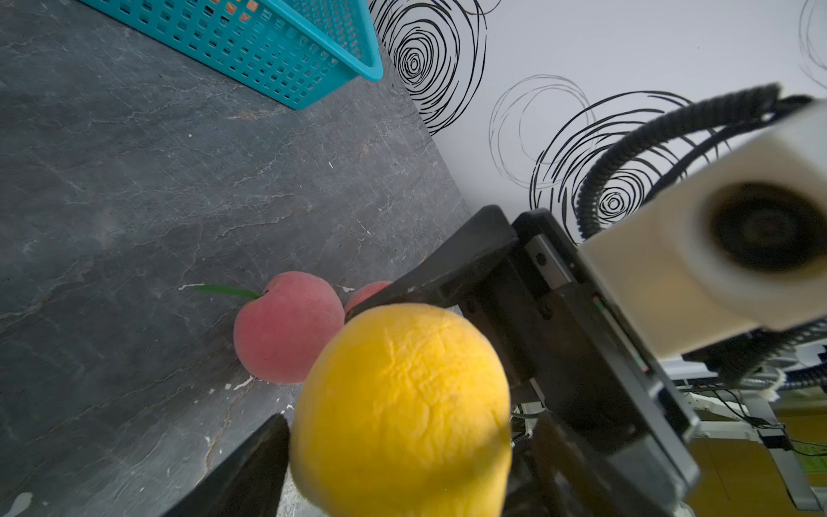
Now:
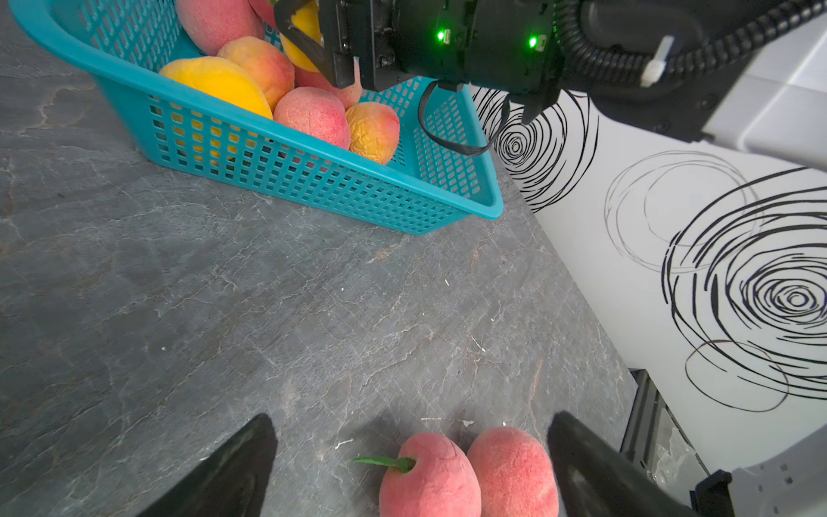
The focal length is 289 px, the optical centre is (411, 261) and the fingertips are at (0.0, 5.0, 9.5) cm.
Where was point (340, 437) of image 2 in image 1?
[186, 280]
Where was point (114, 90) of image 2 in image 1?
out of view
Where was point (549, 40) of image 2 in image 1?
out of view
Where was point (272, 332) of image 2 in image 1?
[74, 154]
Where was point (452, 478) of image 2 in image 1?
[310, 292]
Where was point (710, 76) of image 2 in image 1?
out of view
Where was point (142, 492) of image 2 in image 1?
out of view
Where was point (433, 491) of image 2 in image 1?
[288, 300]
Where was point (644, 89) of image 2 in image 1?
out of view
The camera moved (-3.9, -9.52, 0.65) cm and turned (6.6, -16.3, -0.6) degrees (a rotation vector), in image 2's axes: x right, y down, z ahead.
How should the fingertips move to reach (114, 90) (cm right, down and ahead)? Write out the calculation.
Same point in image 1: out of view, so can't triangulate
Depth ≈ 16.9 cm
Right of the camera ≈ -17.4 cm
Down from the camera ≈ -9.4 cm
Offset = (right, down, depth) − fingertips = (-17.4, -9.4, 16.9) − (0.0, 5.0, 9.5) = (-17.4, -14.4, 7.4) cm
Would the fingertips close on that exact spot? no
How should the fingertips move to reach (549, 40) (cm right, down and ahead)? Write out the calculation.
Same point in image 1: out of view, so can't triangulate
Depth ≈ 16.0 cm
Right of the camera ≈ 7.7 cm
Down from the camera ≈ -11.5 cm
Offset = (right, down, depth) − fingertips = (7.7, -11.5, 16.0) − (0.0, 5.0, 9.5) = (7.7, -16.5, 6.5) cm
Would the fingertips close on that exact spot? no
